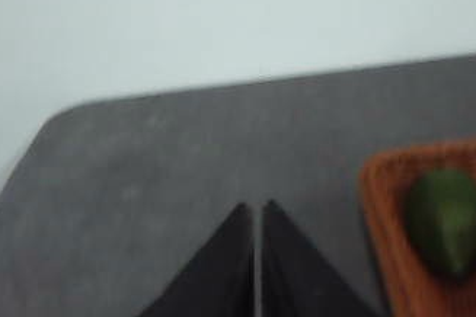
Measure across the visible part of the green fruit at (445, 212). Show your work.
True size ≈ 7.3 cm
Edges: (441, 168), (452, 278)
Apparent size = √((452 - 441)² + (278 - 168)²) = 111 px
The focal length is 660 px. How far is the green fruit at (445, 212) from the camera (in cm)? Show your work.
Depth = focal length × true size / apparent size = 660 × 7.3 / 111 = 43.4 cm
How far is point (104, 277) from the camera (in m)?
0.507
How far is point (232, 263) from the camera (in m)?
0.097
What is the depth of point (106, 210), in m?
0.590
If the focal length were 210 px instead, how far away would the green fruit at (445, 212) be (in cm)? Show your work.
Depth = focal length × true size / apparent size = 210 × 7.3 / 111 = 13.8 cm
